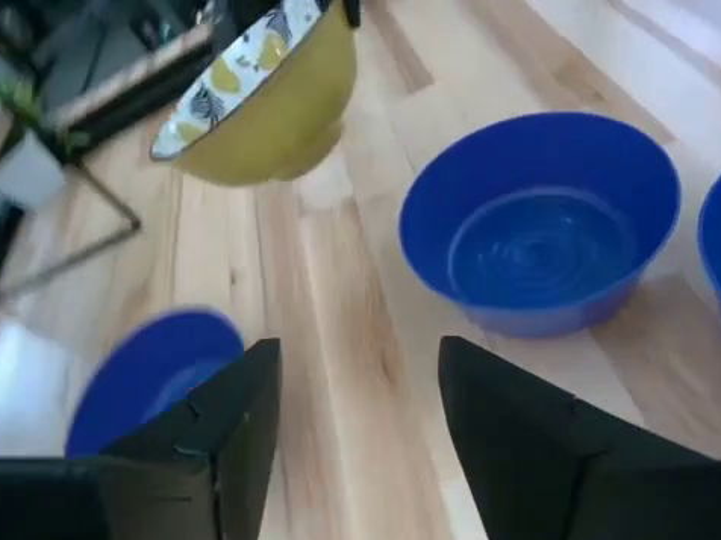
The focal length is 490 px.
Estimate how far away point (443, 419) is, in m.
0.238
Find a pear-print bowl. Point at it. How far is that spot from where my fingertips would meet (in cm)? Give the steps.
Where the fingertips would meet: pixel (365, 363), depth ~ 11.0 cm
Pear-print bowl: pixel (250, 129), depth ~ 20.6 cm
Ahead = object depth - fingertip depth = 20.6 - 11.0 = 9.6 cm
Right of the fingertips ~ -3.9 cm
Down from the fingertips ~ -8.1 cm
Straight-line distance = sqrt(ahead**2 + right**2 + down**2) = sqrt(9.6**2 + (-3.9)**2 + (-8.1)**2) = 13.2 cm
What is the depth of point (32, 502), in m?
0.035
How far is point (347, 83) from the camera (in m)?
0.225
